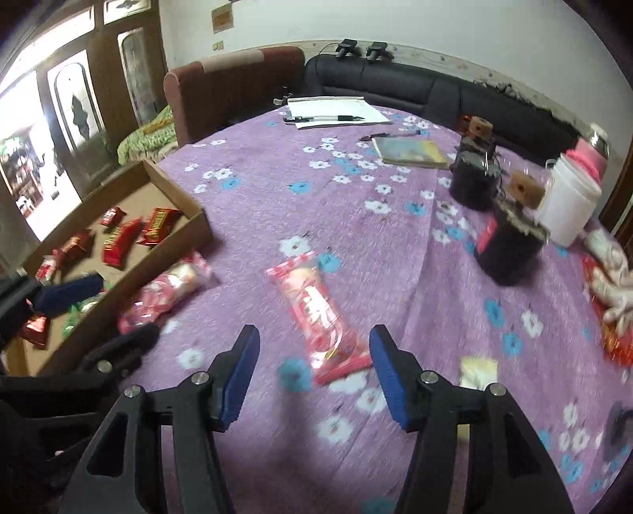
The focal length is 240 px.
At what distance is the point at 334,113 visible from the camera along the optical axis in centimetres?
42.4

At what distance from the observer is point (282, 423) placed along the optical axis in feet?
0.397

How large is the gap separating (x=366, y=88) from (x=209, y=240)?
1.336m

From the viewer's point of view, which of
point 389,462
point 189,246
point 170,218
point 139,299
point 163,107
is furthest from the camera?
point 163,107

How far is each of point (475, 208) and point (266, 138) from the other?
0.327m

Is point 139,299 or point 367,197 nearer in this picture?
point 139,299

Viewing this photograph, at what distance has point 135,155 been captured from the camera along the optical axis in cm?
150.1

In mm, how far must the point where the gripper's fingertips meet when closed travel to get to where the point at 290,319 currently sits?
39

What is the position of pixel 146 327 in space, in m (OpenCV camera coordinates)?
(-0.090, 0.033, 0.104)

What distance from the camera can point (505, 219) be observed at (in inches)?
5.86

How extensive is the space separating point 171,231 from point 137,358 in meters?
0.165

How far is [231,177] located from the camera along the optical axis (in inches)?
10.89

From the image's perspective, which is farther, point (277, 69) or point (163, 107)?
point (163, 107)

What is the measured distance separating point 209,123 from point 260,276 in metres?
1.312

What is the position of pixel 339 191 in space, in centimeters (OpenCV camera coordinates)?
(2.6, -8.0, 25.3)

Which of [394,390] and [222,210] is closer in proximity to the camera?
[394,390]

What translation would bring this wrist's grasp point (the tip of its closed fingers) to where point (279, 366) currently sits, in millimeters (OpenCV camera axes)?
(-24, 27, 15)

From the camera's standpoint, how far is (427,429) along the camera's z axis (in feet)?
0.168

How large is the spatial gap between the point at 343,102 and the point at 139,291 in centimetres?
54.4

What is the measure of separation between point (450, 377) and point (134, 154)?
93.95 inches

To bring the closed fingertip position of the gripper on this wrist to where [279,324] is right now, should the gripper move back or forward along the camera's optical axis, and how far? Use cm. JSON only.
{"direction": "forward", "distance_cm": 3.3}

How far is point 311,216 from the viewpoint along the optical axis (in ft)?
0.743

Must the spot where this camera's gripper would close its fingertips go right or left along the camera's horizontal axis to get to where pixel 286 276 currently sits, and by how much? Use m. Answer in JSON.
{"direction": "left", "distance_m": 0.021}

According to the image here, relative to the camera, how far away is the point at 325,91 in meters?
1.192

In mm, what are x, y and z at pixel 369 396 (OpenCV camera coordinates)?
(33, 79, 130)

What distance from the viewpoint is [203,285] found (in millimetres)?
182

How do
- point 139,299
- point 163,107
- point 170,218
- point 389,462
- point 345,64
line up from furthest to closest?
1. point 163,107
2. point 345,64
3. point 170,218
4. point 139,299
5. point 389,462
